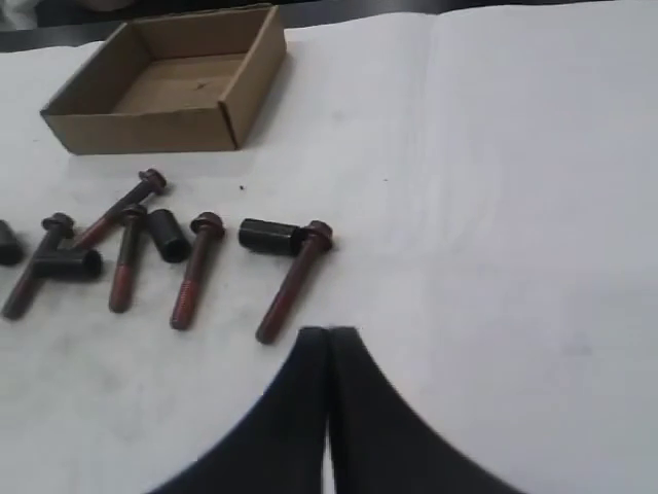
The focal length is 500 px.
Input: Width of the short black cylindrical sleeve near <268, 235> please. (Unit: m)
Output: 0.017 m.
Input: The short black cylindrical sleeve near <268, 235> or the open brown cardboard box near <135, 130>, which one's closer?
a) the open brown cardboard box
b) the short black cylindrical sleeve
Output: b
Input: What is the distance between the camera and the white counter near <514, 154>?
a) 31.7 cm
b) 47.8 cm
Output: a
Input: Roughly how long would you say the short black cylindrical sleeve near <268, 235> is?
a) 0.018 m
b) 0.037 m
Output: b
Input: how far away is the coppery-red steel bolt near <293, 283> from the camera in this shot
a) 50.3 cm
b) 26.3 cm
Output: b
